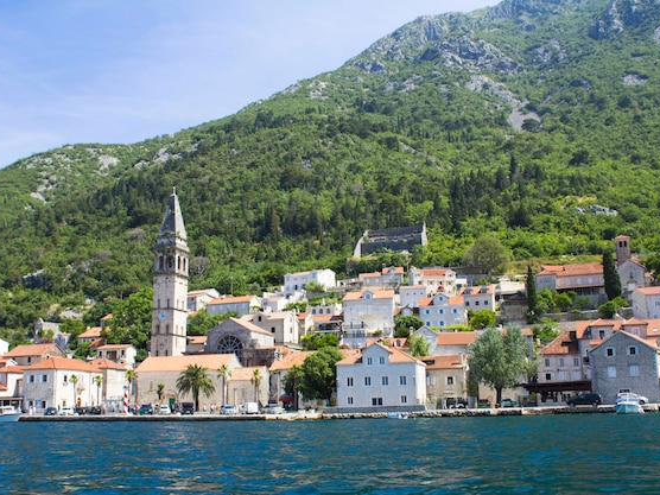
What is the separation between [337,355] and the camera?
78.1 m

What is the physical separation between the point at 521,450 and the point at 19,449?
27058mm

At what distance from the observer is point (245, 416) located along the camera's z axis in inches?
2881

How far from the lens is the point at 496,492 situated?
25.2 metres

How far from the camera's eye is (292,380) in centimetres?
7916

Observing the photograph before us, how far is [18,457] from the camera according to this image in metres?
39.6

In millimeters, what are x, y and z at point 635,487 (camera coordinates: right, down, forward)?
(9412, 7385, 24990)

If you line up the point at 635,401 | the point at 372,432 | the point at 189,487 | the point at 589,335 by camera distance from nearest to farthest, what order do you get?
the point at 189,487
the point at 372,432
the point at 635,401
the point at 589,335

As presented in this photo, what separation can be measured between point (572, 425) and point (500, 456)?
59.5 ft

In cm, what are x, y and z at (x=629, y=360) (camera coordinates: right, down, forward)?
(2538, 955, 6873)

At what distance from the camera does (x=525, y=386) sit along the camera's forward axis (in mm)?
75538

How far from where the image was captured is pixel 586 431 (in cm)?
4557

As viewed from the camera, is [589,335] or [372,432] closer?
[372,432]

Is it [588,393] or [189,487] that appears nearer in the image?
[189,487]

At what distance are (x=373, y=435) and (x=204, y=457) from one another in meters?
14.2

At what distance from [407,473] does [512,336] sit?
4543 cm

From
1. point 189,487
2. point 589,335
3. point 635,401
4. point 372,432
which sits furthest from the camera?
point 589,335

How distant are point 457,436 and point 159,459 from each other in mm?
17303

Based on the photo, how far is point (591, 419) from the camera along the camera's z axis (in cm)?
5644

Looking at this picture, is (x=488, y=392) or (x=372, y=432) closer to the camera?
(x=372, y=432)

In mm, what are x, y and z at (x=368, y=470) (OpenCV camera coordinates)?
(1505, 8715, 31592)

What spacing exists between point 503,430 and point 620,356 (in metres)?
25.0

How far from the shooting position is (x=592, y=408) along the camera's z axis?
214 ft
